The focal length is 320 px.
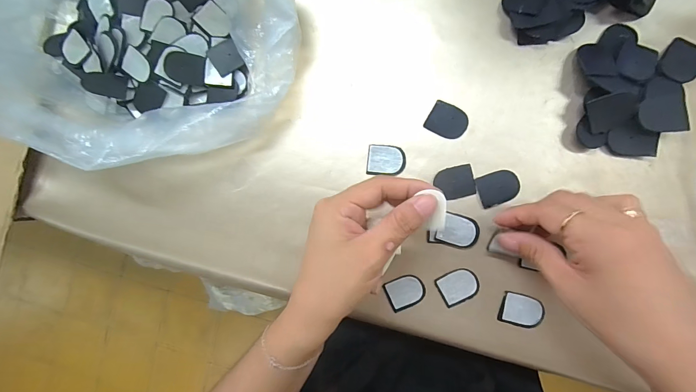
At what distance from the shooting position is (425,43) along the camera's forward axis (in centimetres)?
28.5

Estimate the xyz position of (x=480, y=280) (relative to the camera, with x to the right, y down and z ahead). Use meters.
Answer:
(0.116, 0.074, 0.278)

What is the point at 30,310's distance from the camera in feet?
3.776

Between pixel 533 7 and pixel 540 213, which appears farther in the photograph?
pixel 533 7

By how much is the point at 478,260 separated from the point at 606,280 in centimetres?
10.2

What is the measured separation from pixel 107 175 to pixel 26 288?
1213mm

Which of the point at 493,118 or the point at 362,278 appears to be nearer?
the point at 362,278

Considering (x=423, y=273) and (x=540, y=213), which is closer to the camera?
(x=540, y=213)

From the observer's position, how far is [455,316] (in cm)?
28.6

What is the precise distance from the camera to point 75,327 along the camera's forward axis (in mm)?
1307

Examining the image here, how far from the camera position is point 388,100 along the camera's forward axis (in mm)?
290

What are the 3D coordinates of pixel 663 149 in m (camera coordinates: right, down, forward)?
(0.253, -0.037, 0.255)

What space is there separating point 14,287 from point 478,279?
58.41 inches

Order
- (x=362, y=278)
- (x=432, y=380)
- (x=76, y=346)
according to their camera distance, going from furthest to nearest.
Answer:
(x=76, y=346)
(x=432, y=380)
(x=362, y=278)

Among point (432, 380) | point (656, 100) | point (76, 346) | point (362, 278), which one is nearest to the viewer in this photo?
point (362, 278)

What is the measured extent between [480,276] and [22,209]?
0.474 m

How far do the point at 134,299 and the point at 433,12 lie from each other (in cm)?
134.2

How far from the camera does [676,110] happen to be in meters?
0.242

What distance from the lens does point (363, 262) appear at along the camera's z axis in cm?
19.6

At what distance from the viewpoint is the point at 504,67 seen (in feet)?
0.902

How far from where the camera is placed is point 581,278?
0.640 ft

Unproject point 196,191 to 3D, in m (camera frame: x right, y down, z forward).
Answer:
(-0.148, -0.004, 0.311)

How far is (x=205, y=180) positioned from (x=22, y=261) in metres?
1.233
